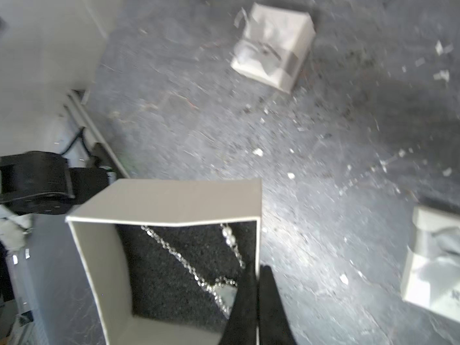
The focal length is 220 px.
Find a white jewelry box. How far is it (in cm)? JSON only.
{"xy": [288, 33], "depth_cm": 23.3}
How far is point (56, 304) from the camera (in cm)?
51.3
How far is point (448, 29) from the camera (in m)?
0.20
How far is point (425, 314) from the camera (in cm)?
19.0
